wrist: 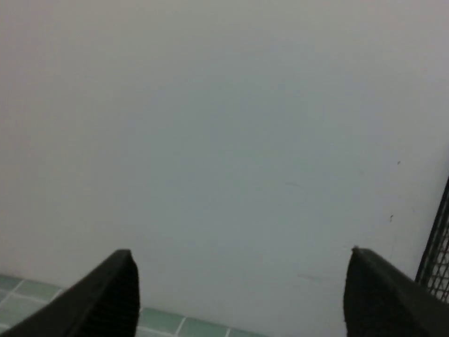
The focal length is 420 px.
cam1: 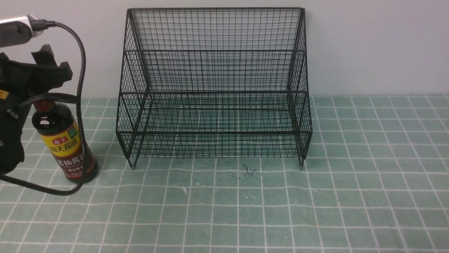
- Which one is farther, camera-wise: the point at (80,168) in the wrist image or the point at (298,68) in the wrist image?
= point at (80,168) in the wrist image
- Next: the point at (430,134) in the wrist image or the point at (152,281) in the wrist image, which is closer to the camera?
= point at (430,134) in the wrist image
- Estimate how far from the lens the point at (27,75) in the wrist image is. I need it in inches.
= 14.7
